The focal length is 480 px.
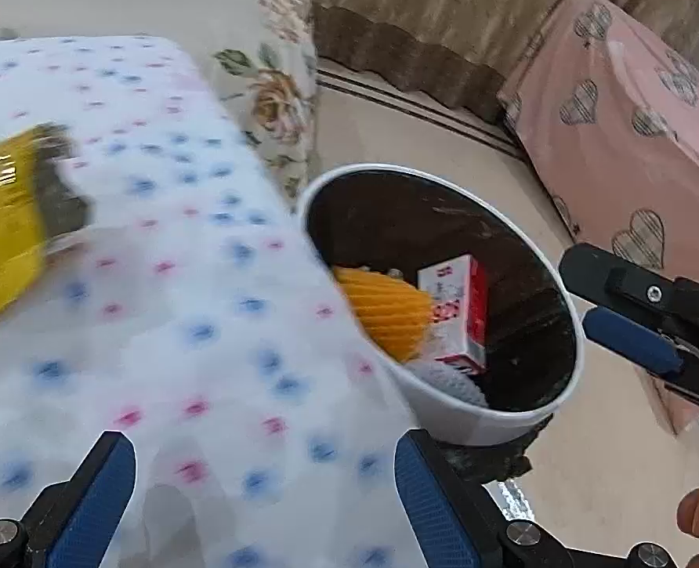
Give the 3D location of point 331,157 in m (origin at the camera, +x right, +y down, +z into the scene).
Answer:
(-0.042, -0.349, 1.307)

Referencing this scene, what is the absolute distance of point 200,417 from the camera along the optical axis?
14.1 centimetres

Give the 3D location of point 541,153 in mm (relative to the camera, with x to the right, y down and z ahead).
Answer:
(766, -506, 1749)

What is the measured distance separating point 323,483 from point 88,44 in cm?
33.8

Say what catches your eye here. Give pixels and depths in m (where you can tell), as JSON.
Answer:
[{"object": "net", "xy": [382, 309]}, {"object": "carton", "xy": [461, 305], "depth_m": 0.345}, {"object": "white bin", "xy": [472, 418], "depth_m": 0.213}, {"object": "pink heart-patterned cover", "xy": [645, 128], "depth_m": 1.295}]

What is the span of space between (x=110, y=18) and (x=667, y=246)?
1483 millimetres

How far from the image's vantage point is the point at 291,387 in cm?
16.2

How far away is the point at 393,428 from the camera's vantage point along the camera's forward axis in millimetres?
167

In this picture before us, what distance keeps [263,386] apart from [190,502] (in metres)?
0.048

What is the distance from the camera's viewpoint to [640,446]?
1.048 metres

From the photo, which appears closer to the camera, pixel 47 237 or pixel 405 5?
pixel 47 237

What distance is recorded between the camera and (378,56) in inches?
74.61

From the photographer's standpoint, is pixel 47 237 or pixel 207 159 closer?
pixel 47 237

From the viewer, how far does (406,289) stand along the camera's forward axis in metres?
0.317

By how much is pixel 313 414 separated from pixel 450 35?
6.715ft

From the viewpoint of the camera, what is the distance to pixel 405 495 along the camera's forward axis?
0.110 metres

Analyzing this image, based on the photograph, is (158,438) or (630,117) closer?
(158,438)

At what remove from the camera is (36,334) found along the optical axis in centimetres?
13.4
